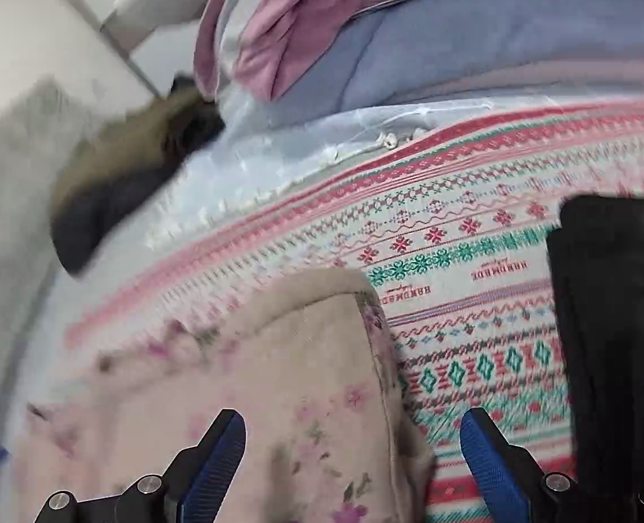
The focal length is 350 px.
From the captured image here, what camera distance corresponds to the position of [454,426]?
0.179m

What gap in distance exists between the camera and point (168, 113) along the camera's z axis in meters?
0.717

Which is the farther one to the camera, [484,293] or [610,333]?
[484,293]

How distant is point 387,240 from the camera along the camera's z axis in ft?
0.987

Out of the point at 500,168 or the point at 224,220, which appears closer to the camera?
the point at 500,168

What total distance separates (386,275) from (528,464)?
21.4 centimetres

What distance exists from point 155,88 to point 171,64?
203 mm

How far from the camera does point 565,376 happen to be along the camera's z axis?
0.160 metres

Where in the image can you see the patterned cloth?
[466, 264]

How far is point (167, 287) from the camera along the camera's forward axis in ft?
1.407

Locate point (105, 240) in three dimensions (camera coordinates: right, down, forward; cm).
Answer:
(-54.5, -7.4, 75.3)

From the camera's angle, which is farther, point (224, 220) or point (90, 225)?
point (90, 225)

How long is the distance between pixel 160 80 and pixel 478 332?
2387mm

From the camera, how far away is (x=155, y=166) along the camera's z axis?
2.315 feet

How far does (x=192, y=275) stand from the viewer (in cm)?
41.4

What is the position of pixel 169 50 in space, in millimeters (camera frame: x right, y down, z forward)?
(-965, -1350, 1727)

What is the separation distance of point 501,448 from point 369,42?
0.433m

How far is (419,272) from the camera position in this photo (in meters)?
0.262
